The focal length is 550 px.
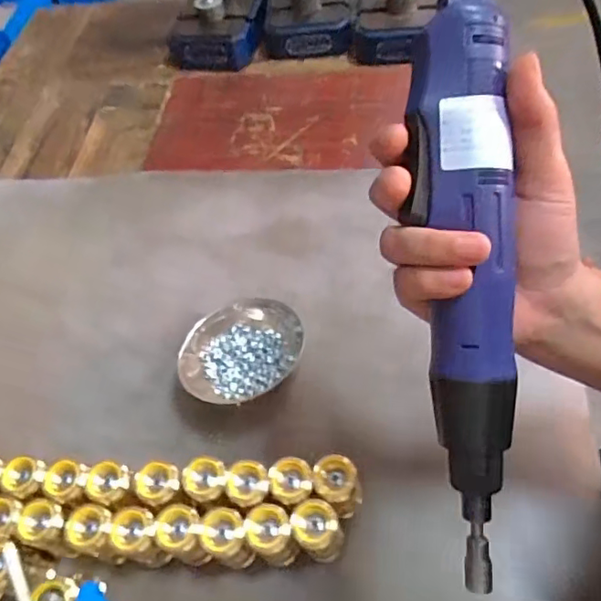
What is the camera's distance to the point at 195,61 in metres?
0.788

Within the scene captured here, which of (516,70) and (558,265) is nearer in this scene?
(516,70)

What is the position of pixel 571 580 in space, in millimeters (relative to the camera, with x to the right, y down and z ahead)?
(204, 211, 414)

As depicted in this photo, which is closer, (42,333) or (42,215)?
(42,333)

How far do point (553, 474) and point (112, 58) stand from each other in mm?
802

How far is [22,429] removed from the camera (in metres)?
0.517

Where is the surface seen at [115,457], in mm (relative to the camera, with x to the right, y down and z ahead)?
(-168, 142, 499)

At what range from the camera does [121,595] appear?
0.412 meters

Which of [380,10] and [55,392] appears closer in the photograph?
[55,392]

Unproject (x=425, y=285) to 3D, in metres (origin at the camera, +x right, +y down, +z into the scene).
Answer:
(0.054, -0.007, 0.237)

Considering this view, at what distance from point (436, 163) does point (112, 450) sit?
1.317ft

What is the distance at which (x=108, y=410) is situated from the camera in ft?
1.670

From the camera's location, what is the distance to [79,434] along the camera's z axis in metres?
0.509

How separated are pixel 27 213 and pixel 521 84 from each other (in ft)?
1.927

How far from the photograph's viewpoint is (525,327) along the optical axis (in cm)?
27.1

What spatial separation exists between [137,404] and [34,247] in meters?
0.246

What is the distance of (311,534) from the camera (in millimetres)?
370

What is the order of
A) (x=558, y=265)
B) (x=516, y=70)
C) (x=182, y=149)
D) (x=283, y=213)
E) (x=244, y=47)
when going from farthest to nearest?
(x=244, y=47) → (x=182, y=149) → (x=283, y=213) → (x=558, y=265) → (x=516, y=70)

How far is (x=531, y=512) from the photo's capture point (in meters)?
0.436

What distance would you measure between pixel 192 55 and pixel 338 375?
537 millimetres

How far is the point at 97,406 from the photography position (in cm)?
51.2

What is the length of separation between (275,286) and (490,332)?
327mm

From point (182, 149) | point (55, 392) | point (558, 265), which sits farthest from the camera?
point (182, 149)
